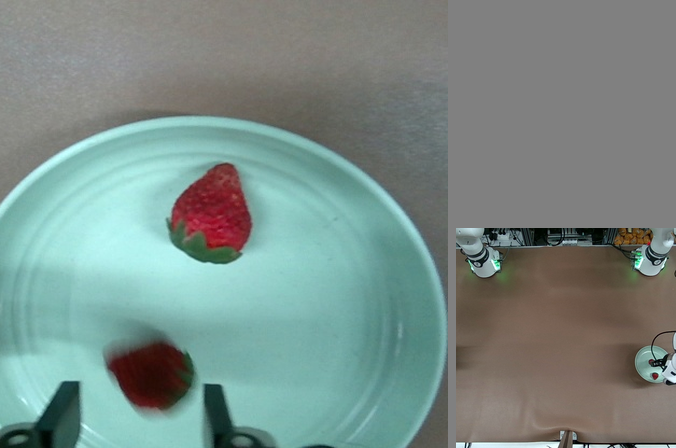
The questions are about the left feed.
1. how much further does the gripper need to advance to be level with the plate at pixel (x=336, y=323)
2.3 cm
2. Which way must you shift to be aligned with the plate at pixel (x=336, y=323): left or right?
right
